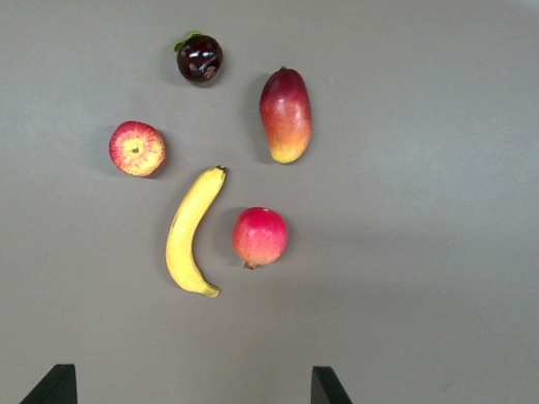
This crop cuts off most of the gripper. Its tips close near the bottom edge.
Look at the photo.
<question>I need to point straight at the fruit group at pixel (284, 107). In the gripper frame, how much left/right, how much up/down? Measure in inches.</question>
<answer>3.7 to the right, 7.7 up</answer>
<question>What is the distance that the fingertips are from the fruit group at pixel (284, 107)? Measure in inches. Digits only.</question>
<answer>16.9</answer>
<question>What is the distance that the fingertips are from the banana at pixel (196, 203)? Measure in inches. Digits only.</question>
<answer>15.9</answer>
